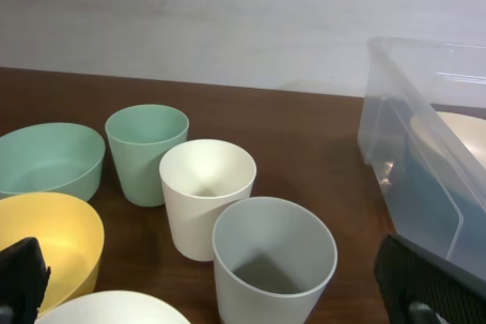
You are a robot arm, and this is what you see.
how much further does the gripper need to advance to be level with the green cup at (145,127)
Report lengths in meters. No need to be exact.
0.26
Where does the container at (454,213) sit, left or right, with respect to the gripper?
right
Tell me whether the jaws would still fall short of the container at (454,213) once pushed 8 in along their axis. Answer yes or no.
No
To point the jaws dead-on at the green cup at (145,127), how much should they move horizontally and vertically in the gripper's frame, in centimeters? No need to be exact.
7 left, then 9 down
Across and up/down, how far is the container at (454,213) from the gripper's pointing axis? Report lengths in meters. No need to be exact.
0.15 right, then 0.07 down
